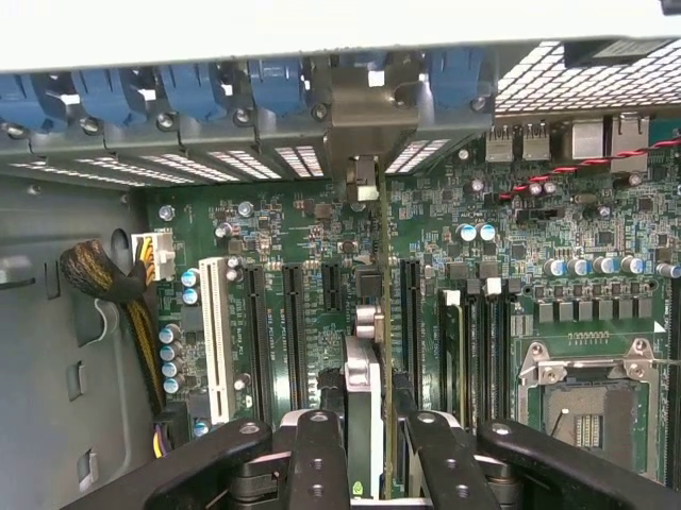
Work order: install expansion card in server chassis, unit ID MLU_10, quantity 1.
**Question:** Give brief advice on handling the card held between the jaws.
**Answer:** Hold it by its edges.

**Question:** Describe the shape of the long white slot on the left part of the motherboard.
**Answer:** It is a long, narrow, straight-sided rectangle.

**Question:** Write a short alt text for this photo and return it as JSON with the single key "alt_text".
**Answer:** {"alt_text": "Black gripper jaws holding an expansion card upright over a green motherboard inside an open computer case"}

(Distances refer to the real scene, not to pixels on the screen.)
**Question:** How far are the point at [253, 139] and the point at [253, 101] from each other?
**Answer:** The distance is about 10 mm.

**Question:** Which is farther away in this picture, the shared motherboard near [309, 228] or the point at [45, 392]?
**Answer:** The shared motherboard near [309, 228] lies farther out.

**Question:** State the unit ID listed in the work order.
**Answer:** The unit ID listed in the work order is MLU_10.

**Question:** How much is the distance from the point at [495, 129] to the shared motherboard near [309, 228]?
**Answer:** My estimate is 103 mm.

